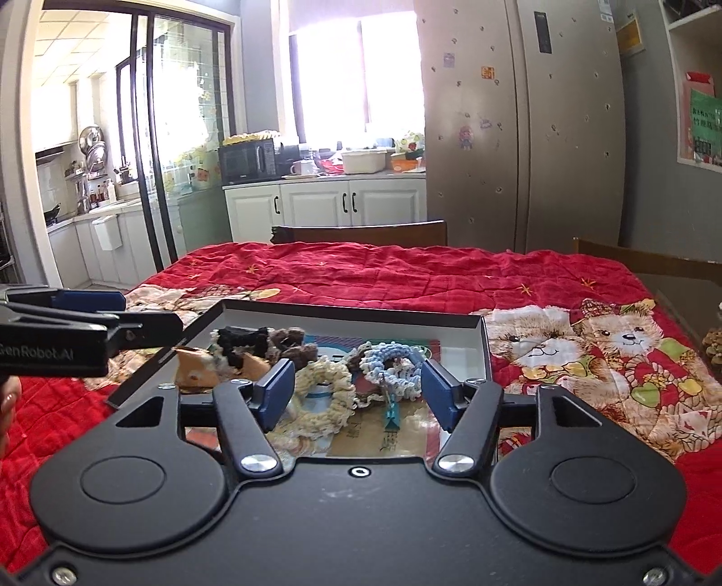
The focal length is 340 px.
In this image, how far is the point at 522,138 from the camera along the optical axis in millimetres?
1157

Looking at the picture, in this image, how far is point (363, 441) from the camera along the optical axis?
0.781ft

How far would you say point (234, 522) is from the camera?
0.039 m

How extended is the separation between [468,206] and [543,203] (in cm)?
33.0

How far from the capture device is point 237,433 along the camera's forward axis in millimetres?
65

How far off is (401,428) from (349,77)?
233.8 cm

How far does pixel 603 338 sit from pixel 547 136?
1.143 m

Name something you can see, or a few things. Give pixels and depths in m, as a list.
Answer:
- brown fuzzy clip (293, 345): 0.295 m
- shallow box lid (351, 318): 0.372 m
- light blue scrunchie (390, 362): 0.301 m
- black scrunchie (238, 339): 0.338 m

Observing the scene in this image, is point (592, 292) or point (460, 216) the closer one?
point (592, 292)

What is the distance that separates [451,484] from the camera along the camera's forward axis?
1.98 inches

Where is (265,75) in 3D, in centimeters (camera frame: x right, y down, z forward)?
(-68.7, -153.0, 204.8)

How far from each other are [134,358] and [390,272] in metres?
0.400

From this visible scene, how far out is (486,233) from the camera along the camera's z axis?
1.359 meters

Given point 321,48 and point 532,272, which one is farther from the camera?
point 321,48

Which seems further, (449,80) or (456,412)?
(449,80)

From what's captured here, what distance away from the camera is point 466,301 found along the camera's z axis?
17.28 inches

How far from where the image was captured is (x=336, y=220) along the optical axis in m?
1.935

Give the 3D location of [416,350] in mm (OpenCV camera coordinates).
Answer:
(53, 62, 305)
